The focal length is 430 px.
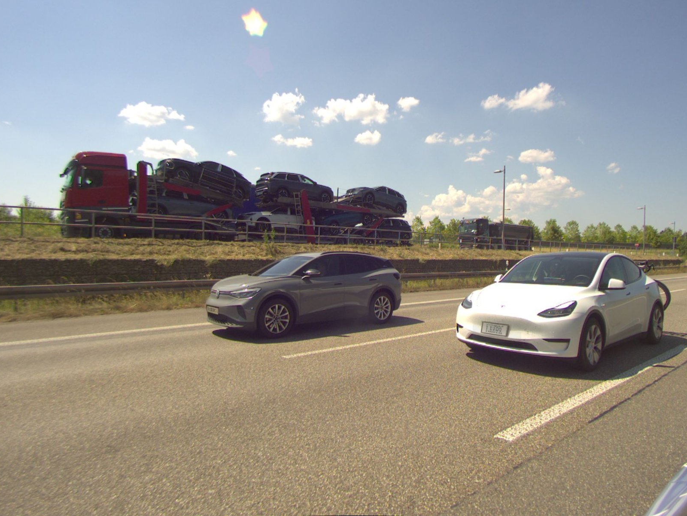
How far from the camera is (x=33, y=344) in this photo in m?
7.43

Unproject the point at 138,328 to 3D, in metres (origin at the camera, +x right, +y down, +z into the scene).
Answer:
(-4.19, 1.38, 8.87)

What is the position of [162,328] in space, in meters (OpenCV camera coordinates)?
(-3.69, 1.38, 8.81)

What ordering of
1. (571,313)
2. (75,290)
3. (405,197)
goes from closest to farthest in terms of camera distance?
(571,313), (75,290), (405,197)

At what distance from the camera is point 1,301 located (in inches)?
438

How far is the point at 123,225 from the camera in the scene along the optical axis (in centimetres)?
1618

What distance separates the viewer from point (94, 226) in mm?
17536

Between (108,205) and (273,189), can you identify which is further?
(273,189)

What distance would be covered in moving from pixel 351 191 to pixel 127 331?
20446mm

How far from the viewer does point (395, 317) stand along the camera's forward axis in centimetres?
994

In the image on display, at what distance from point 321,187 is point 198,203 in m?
7.40

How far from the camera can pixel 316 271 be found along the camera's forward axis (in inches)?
334

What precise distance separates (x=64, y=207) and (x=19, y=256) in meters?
4.94

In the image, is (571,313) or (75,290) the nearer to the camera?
(571,313)

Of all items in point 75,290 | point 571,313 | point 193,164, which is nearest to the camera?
point 571,313

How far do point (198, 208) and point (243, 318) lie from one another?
13.5 m

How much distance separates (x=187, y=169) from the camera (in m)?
20.0

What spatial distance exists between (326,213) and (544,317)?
20293 millimetres

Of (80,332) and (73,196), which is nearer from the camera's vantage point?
(80,332)

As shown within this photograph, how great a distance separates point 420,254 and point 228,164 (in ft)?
37.9

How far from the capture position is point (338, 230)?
25.6 m

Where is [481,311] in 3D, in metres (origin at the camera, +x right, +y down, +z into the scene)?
(2.07, 0.77, 6.35)

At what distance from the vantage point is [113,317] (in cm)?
1039
